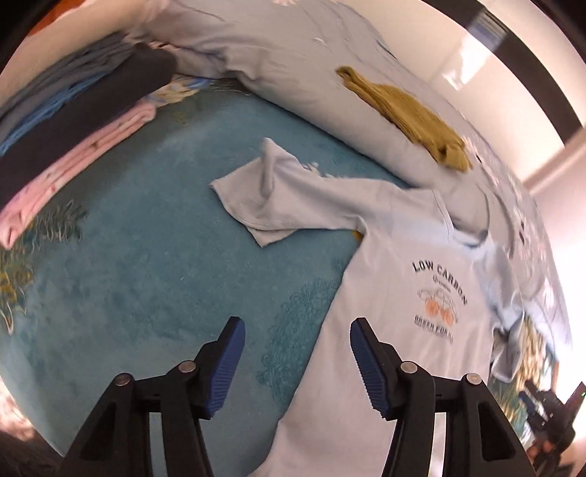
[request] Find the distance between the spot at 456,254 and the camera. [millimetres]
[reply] 358mm
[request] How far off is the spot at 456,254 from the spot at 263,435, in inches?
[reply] 16.5in
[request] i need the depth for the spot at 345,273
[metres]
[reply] 0.276m
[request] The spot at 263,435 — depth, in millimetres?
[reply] 171mm
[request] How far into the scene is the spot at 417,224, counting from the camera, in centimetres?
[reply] 33.8cm
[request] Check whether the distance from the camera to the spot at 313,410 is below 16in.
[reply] Yes
